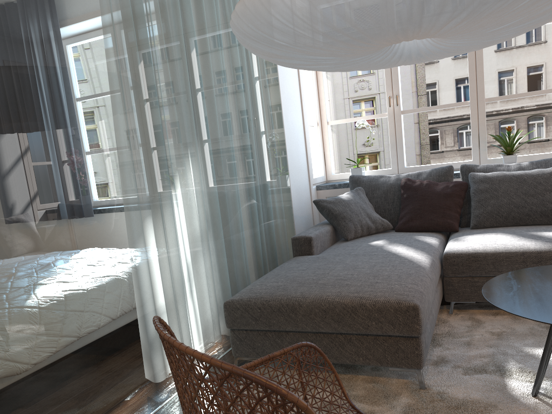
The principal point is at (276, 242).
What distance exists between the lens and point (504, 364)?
2.22 metres

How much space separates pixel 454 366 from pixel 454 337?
0.37m

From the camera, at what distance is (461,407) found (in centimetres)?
191

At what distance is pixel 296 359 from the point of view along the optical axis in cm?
160

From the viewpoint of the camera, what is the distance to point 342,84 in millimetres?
60881

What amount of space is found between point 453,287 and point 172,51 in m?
2.08

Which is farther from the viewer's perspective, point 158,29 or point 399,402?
point 158,29

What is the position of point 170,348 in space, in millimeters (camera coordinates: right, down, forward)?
(-232, 231, 1043)

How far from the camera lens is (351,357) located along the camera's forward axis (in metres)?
2.19

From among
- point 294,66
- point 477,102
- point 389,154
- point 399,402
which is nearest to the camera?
point 399,402

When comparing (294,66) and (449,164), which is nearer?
(294,66)

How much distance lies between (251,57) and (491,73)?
5729 centimetres

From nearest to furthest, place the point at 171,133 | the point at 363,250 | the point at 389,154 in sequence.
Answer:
the point at 171,133
the point at 363,250
the point at 389,154

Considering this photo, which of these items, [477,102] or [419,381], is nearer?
[419,381]

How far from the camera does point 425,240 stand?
10.4 ft

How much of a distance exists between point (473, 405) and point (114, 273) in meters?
1.56

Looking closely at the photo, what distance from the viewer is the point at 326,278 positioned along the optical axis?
8.09ft

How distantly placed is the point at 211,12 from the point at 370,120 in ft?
198

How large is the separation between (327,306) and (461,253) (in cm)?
113

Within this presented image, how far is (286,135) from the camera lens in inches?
148

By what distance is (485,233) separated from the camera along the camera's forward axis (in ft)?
10.4

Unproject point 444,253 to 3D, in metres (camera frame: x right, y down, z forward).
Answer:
(1.03, 0.06, 2.91)

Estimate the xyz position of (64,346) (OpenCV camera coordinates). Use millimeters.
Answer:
(-769, 379, 1738)
